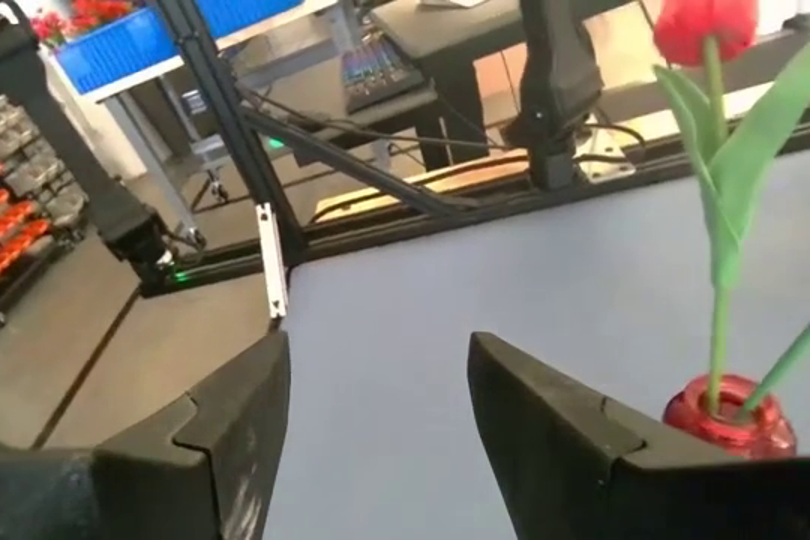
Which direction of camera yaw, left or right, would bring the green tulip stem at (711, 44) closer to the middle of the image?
right
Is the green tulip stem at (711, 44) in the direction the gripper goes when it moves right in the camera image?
yes
